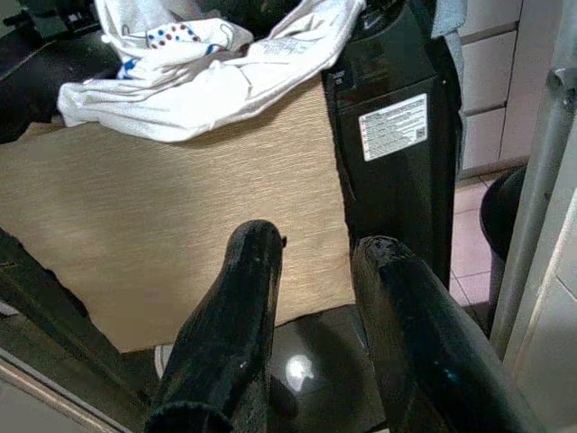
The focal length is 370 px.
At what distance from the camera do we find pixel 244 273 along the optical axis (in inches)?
2.82

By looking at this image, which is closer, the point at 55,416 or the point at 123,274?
the point at 123,274

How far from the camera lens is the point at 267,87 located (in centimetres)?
28.0

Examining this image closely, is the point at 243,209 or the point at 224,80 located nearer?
the point at 224,80

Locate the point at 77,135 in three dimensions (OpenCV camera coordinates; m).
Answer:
(-0.183, -0.065, 0.310)

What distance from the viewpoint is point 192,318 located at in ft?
0.21

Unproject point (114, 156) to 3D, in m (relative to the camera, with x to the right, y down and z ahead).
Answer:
(-0.154, -0.048, 0.317)

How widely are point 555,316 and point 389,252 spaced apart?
40.8 cm

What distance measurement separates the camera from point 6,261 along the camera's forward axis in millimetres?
392

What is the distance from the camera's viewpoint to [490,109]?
1034 millimetres

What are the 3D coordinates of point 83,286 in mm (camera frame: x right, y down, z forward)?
(-234, 85, 410)

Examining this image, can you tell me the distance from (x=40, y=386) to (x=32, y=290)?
23.5 centimetres

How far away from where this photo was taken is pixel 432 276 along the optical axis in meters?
0.07

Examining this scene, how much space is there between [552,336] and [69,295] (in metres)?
0.55

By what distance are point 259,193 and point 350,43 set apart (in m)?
0.15

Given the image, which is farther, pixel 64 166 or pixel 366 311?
pixel 64 166

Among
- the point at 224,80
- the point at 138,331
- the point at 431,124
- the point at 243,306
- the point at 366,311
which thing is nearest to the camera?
the point at 243,306

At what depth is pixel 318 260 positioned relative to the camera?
39.9cm

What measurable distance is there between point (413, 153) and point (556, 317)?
0.771 feet

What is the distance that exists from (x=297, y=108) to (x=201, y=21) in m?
0.12

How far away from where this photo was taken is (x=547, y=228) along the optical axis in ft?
1.12

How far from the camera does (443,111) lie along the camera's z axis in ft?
1.10

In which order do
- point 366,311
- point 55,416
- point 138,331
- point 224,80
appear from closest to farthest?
point 366,311, point 224,80, point 138,331, point 55,416
